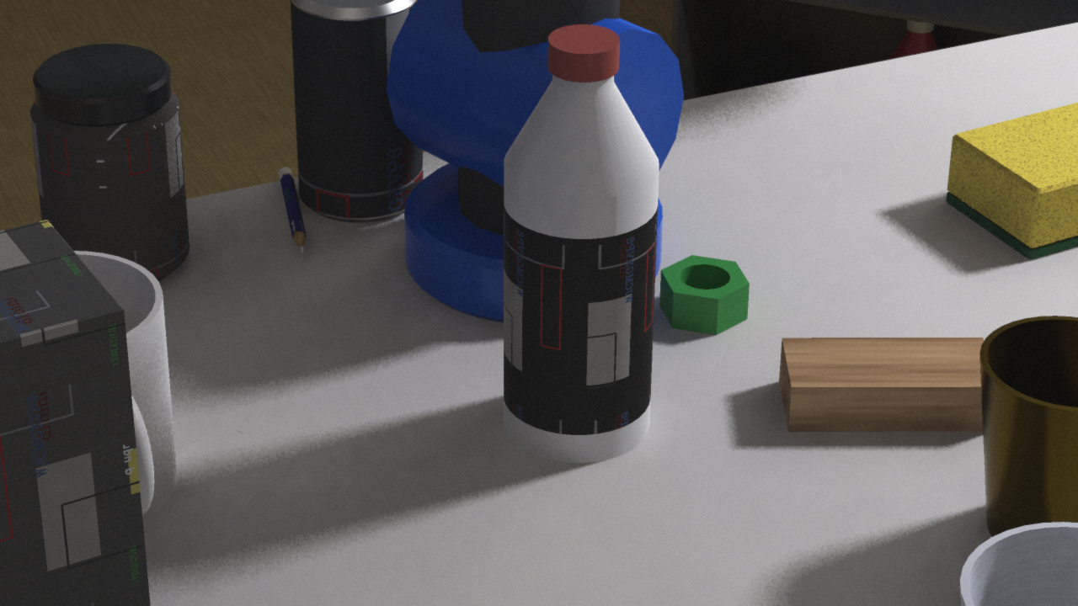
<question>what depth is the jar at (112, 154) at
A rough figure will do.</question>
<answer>4 feet.</answer>
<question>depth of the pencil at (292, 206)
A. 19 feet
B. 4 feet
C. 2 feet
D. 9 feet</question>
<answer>B</answer>
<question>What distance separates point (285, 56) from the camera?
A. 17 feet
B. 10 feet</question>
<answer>B</answer>
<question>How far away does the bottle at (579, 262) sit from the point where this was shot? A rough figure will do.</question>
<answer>3 feet.</answer>
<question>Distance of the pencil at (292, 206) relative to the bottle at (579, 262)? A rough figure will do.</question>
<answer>1 foot.</answer>
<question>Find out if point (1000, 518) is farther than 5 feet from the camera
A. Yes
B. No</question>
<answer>B</answer>
